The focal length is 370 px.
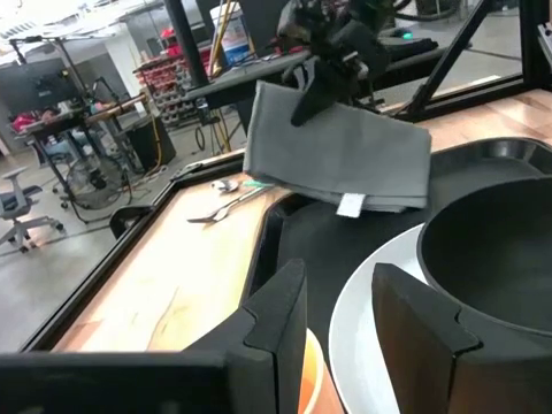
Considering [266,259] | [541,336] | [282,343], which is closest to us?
[282,343]

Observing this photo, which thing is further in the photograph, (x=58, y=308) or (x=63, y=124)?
(x=63, y=124)

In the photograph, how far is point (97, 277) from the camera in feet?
1.684

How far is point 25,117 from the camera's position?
12.030ft

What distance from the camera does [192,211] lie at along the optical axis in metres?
0.654

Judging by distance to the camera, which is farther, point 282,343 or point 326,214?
point 326,214

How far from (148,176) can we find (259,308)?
404.1 centimetres

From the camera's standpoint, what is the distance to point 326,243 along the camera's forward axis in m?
0.421

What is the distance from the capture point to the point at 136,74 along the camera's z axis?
15.121 feet

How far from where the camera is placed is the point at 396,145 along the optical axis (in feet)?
1.423

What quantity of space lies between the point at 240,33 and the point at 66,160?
3.183 m

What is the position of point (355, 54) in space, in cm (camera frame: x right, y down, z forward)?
(8.7, -16.5, 39.9)

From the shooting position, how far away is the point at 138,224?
0.638 meters

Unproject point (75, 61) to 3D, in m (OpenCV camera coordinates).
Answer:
(-2.087, -1.521, 4.053)

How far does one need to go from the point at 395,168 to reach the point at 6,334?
2640 millimetres

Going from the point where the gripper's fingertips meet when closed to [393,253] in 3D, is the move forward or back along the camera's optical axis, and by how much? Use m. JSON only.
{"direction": "forward", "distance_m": 0.202}

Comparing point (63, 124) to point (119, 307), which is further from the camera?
point (63, 124)

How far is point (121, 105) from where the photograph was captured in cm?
386.0

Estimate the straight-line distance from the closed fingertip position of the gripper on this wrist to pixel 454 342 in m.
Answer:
0.051

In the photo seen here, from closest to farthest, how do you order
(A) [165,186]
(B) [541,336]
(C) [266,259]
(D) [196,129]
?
(B) [541,336], (C) [266,259], (A) [165,186], (D) [196,129]

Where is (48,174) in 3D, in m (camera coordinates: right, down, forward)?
(-2.281, -0.330, 3.928)

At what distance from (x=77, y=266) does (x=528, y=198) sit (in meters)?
3.017

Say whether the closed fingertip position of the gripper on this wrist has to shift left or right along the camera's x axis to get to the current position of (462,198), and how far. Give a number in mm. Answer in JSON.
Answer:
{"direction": "right", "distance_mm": 116}

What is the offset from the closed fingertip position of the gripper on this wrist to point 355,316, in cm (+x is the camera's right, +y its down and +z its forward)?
(3.9, 5.9, 15.5)

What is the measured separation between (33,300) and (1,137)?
10.159 feet

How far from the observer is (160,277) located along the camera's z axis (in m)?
0.486

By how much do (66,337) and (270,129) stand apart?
33.1 centimetres
